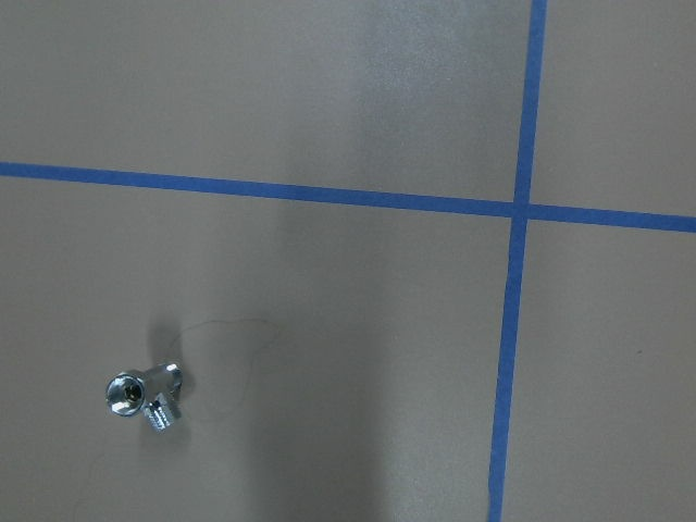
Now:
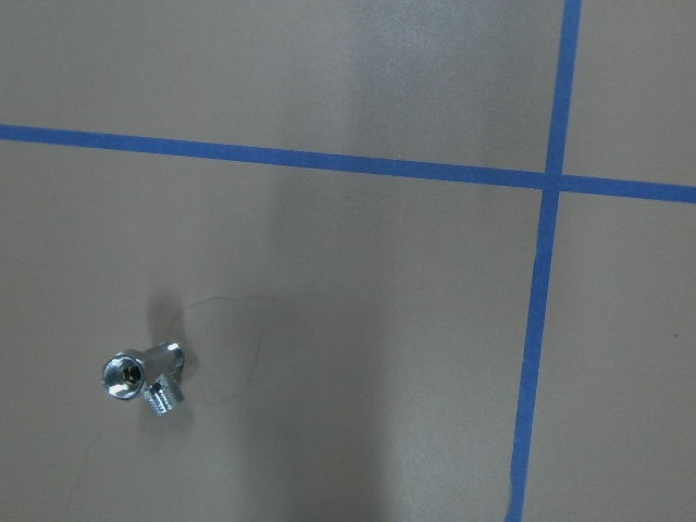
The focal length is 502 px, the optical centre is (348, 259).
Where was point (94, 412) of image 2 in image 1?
[97, 430]
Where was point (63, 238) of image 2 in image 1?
[70, 267]
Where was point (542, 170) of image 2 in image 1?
[510, 199]
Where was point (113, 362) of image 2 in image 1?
[116, 381]
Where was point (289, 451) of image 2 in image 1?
[281, 465]
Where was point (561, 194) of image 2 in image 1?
[529, 221]
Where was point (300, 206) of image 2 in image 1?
[290, 235]
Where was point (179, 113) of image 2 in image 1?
[179, 151]
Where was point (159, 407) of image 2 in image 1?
[158, 423]
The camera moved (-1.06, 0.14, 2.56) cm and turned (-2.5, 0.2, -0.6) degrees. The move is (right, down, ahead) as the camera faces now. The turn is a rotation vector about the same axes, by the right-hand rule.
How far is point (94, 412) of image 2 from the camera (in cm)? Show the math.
Same point in image 1: (97, 430)
Lens distortion: small
Corrected for the turn = (97, 430) rotated by (2.5, -0.2, 0.6) degrees = (97, 404)
Shift in y = 404 - 412 = -8 px, too small to triangulate
Depth ≈ 33.3 cm
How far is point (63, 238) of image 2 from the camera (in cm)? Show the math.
Same point in image 1: (70, 267)
Lens distortion: small
Corrected for the turn = (70, 267) rotated by (2.5, -0.2, 0.6) degrees = (68, 242)
Shift in x = 68 - 63 = 5 px, too small to triangulate
Depth ≈ 33.4 cm
